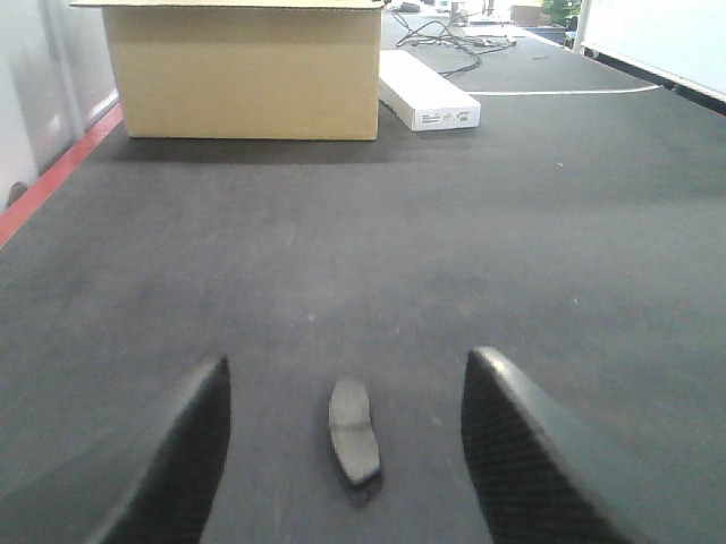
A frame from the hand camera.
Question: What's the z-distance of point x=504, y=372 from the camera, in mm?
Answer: It's roughly 107 millimetres from the lens.

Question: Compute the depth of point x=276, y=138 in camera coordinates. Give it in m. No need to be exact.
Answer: 1.03 metres from the camera.

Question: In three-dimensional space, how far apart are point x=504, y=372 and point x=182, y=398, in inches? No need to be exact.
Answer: approx 2 inches

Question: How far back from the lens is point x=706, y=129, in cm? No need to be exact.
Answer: It's about 112 centimetres away.

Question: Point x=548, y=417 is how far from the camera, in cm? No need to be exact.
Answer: Close to 9 centimetres.

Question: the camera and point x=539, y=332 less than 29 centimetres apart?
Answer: no

